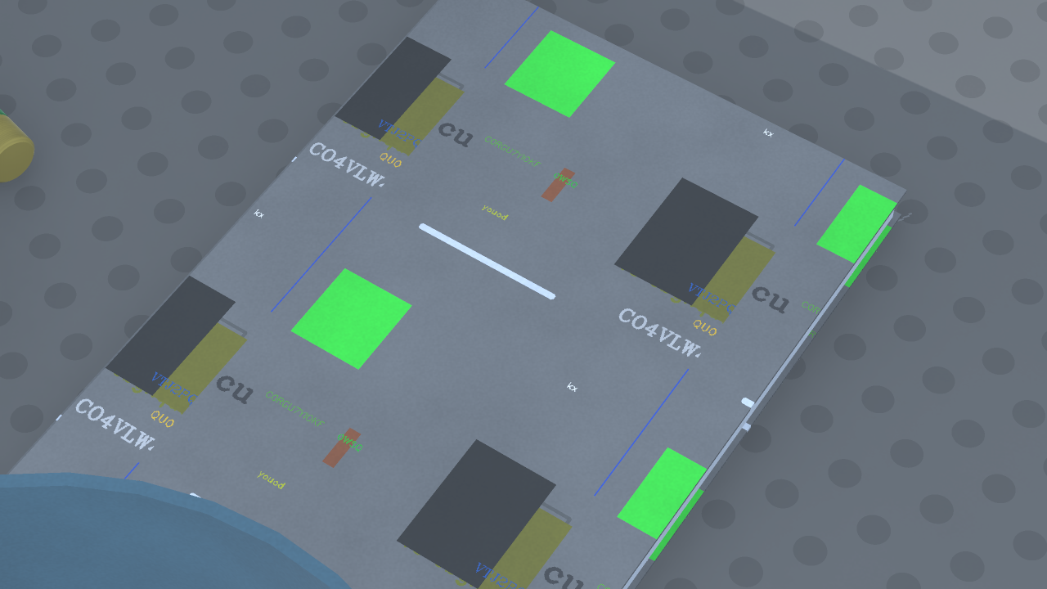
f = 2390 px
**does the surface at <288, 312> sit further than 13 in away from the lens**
Yes

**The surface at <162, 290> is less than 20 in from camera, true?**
No

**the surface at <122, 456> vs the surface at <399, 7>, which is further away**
The surface at <399, 7>

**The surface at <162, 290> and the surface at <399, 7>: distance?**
4.4 in

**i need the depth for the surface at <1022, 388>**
23.4 in

